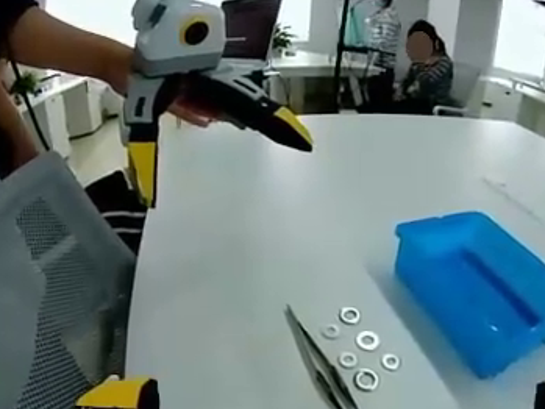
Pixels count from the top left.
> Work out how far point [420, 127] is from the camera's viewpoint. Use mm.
809 mm
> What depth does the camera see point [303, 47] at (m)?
4.165 m
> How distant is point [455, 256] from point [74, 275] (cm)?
40.2 cm
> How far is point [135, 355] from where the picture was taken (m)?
0.243 m
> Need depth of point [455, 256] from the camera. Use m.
0.326 m
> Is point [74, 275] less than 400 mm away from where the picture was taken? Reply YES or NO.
YES
